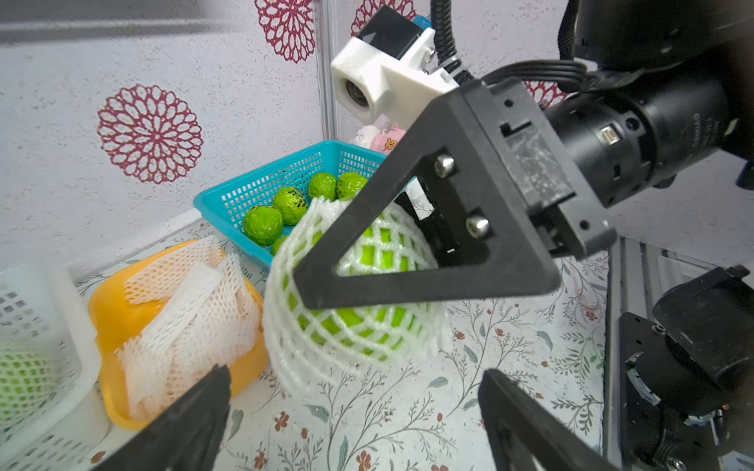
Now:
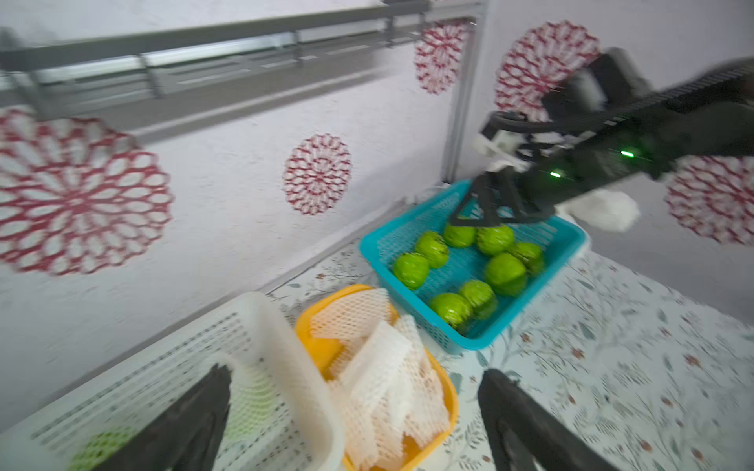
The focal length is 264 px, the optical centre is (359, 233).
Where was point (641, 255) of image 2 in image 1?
hidden
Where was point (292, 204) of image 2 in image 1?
[122, 167]
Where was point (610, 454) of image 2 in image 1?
[434, 349]
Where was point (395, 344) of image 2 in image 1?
[203, 279]
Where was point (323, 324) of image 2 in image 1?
[140, 284]
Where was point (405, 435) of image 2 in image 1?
[204, 369]
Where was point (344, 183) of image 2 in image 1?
[196, 148]
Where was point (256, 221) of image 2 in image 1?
[63, 185]
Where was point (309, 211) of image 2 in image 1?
[151, 179]
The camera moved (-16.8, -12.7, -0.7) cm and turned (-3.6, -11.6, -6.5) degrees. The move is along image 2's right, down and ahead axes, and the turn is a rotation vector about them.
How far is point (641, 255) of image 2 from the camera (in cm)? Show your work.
Match in image 1: hidden, so can't triangulate
Depth ≈ 55.5 cm
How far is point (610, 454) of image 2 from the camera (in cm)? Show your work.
Match in image 1: (434, 349)
Lens distortion: small, but non-square pixels can throw off triangulation
Depth ≈ 33.2 cm
